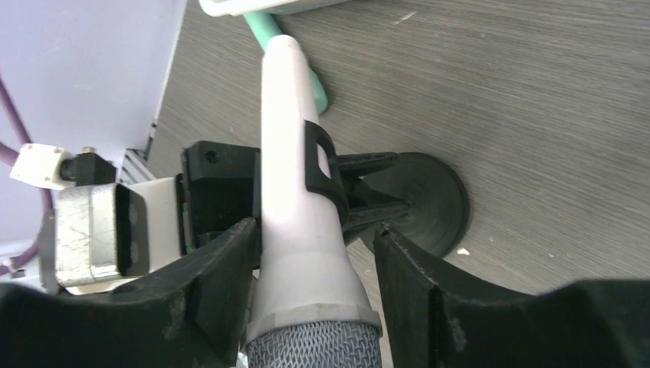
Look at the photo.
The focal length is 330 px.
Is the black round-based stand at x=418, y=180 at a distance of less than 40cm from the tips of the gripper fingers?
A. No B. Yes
B
